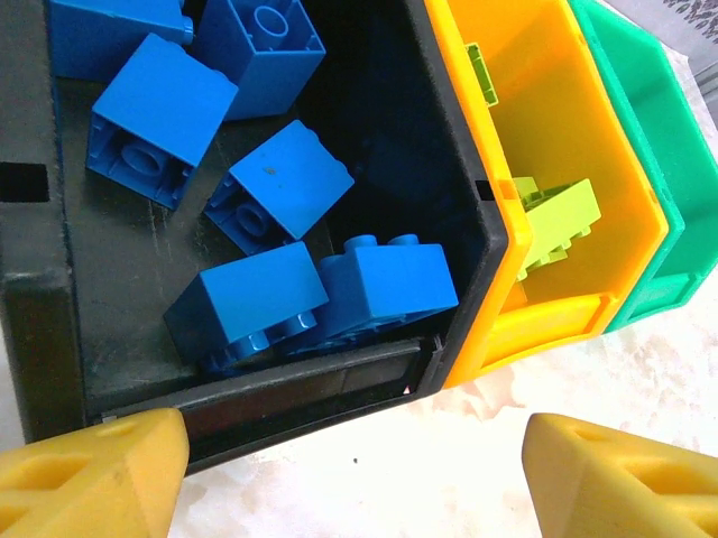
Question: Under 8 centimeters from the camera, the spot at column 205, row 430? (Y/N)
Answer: N

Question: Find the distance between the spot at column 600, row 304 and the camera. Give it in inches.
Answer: 8.5 inches

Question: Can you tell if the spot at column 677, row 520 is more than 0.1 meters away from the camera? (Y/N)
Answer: N

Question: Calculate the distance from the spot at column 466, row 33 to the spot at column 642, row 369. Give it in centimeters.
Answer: 25.2 centimeters

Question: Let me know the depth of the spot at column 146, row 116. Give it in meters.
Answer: 0.128 meters

